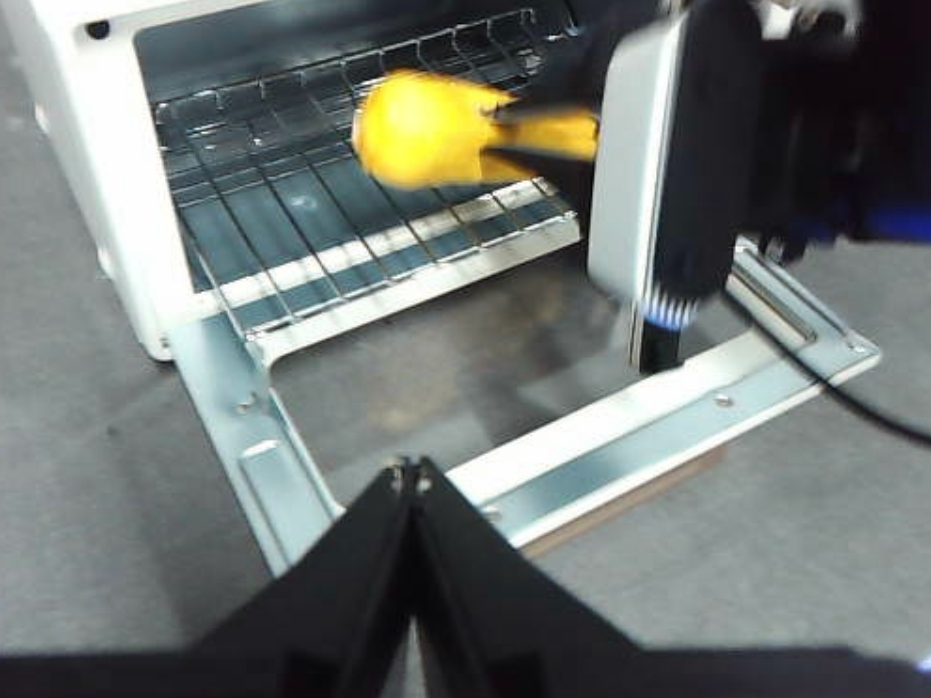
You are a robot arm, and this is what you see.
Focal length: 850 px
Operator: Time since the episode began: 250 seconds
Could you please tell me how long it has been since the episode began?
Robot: It has been 250 seconds since the episode began.
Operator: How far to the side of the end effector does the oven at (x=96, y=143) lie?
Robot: left: 110 mm
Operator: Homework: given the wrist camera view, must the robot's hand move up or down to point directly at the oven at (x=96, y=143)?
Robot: up
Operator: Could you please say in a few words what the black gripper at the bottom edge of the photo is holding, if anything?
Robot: Nothing, it looks empty
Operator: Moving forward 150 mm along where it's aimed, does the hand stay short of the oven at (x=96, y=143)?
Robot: yes
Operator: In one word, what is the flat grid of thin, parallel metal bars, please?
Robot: Rack
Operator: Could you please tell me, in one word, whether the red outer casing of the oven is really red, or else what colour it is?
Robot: White
